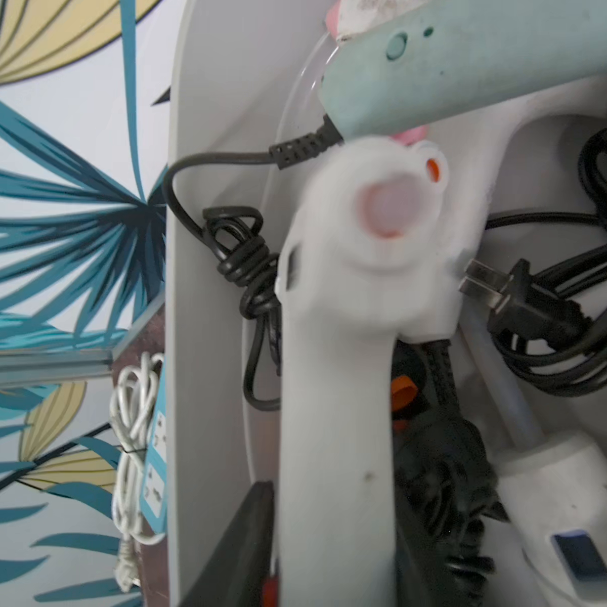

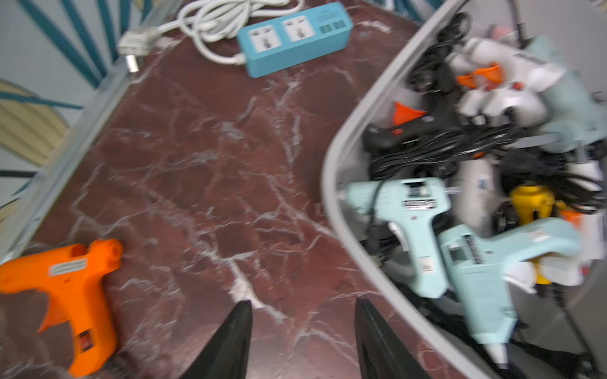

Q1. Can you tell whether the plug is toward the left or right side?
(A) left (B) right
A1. (A) left

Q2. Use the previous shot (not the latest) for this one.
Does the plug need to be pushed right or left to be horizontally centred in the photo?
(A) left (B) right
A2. (A) left

